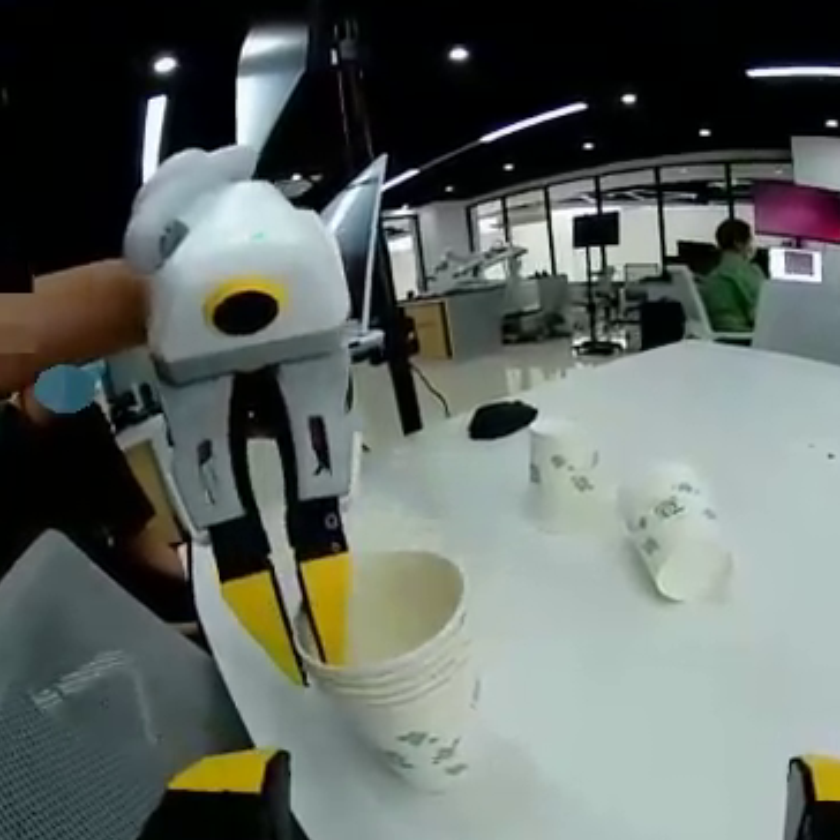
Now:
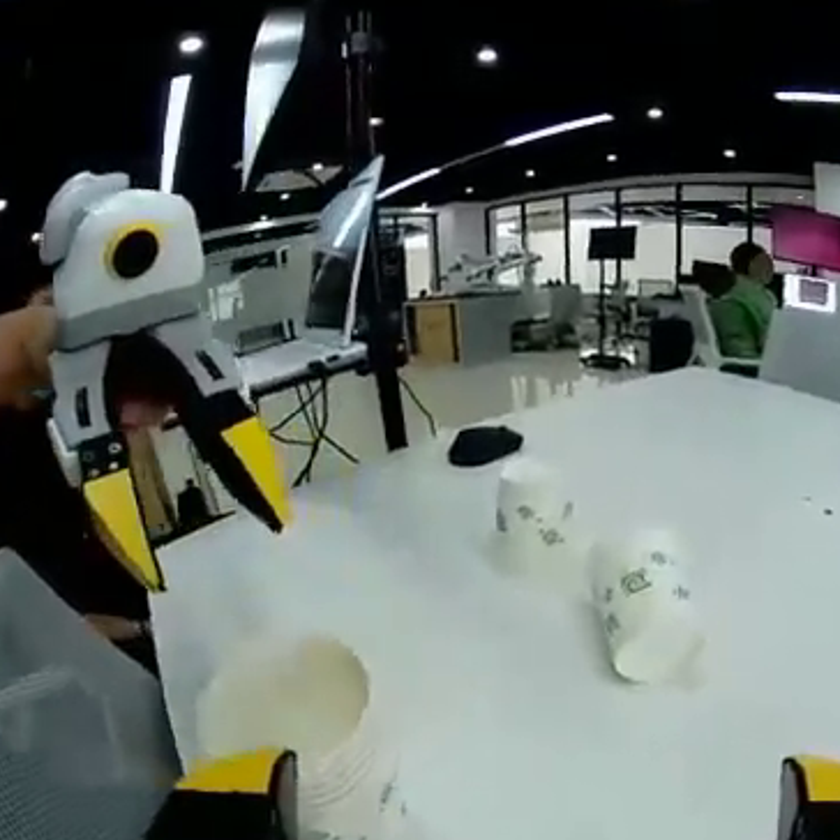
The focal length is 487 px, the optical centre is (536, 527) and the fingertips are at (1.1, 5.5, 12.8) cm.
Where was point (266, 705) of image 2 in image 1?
[361, 604]
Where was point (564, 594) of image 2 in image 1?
[598, 532]
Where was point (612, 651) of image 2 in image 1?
[652, 572]
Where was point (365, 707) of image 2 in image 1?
[460, 599]
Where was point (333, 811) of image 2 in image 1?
[430, 702]
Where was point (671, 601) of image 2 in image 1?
[702, 523]
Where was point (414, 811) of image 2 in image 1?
[486, 719]
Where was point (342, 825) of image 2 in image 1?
[439, 721]
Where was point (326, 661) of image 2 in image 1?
[412, 562]
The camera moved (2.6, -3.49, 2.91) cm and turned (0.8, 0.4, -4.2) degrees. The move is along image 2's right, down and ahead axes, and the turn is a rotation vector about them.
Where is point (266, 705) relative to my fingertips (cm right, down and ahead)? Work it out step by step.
Match in image 1: (361, 604)
Lens distortion: too large to triangulate
Depth: about 16.0 cm
Right of the camera: about -10.5 cm
Down from the camera: about 6.9 cm
From the fingertips = (right, down, depth) - fingertips = (-10.5, 6.9, 16.0) - (1.1, 5.5, 12.8) = (-11.6, 1.4, 3.2) cm
Would the fingertips close on that exact spot? no
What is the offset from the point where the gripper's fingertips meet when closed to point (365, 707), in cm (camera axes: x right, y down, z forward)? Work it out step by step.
Match in image 1: (460, 599)
Lens distortion: too large to triangulate
Depth: about 14.6 cm
Right of the camera: about -5.6 cm
Down from the camera: about 5.9 cm
From the fingertips = (right, down, depth) - fingertips = (-5.6, 5.9, 14.6) - (1.1, 5.5, 12.8) = (-6.7, 0.4, 1.8) cm
Would the fingertips close on that exact spot? no
